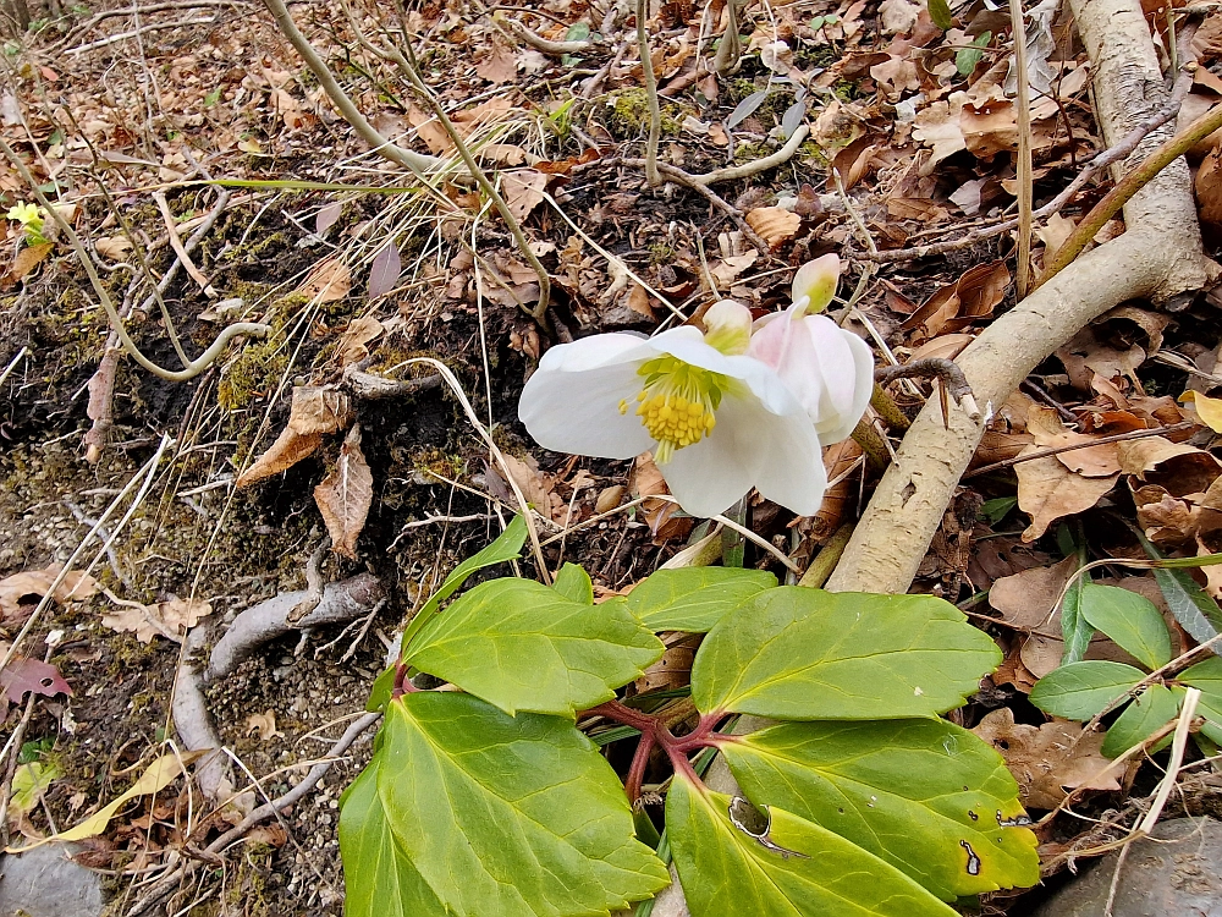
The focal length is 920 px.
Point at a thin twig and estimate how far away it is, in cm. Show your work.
Pixel: (1080, 445)
Edges: (961, 479), (1195, 423)
Size in the image = √((1195 − 961)² + (479 − 423)²) = 241 px
Actual size ≈ 7.5 cm
Distance from the camera = focal length × actual size / size in the image = 920 × 7.5 / 241 = 28.6 cm
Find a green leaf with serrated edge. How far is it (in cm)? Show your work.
Pixel: (900, 797)
Edges: (726, 743), (1034, 844)
Size in the image = √((1034 − 726)² + (844 − 743)²) = 324 px
Actual size ≈ 7.8 cm
Distance from the camera = focal length × actual size / size in the image = 920 × 7.8 / 324 = 22.1 cm
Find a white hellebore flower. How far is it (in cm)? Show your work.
Pixel: (682, 412)
Edges: (535, 373), (819, 451)
Size in the image = √((819 − 535)² + (451 − 373)²) = 295 px
Actual size ≈ 8.4 cm
Distance from the camera = focal length × actual size / size in the image = 920 × 8.4 / 295 = 26.2 cm
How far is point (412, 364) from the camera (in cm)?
41.3
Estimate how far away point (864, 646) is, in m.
0.232
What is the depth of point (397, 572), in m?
0.393
